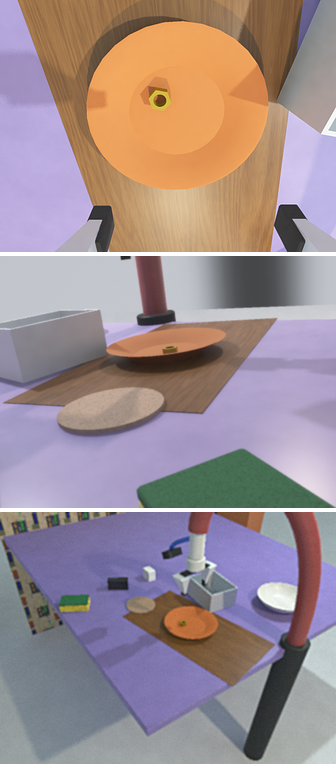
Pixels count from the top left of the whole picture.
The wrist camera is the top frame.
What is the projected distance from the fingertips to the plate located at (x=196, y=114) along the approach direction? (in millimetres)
134
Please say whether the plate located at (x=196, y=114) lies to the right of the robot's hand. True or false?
true
